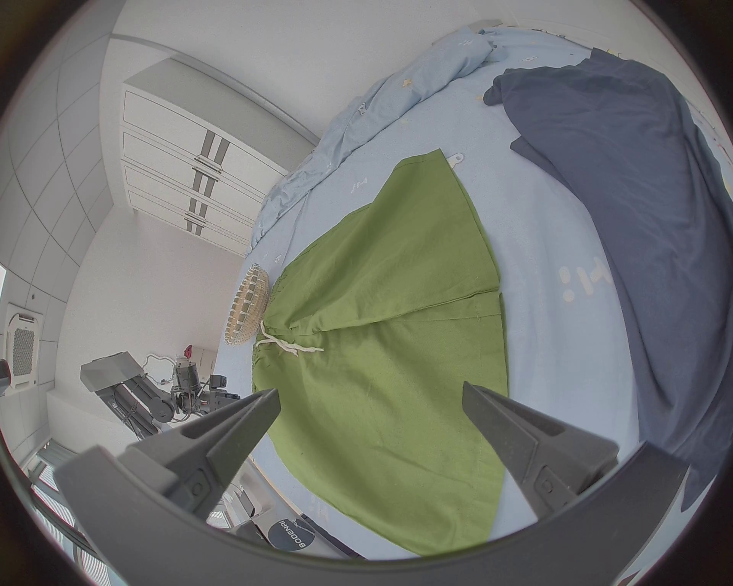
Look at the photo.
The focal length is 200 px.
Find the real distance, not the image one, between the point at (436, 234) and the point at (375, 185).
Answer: About 22.7 centimeters.
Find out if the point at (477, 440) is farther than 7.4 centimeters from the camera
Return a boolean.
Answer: True
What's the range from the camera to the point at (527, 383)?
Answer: About 12.2 centimeters.
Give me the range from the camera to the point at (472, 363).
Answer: About 15.4 centimeters.
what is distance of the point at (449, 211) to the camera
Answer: About 22.7 centimeters.
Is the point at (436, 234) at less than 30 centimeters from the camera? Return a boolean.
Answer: True
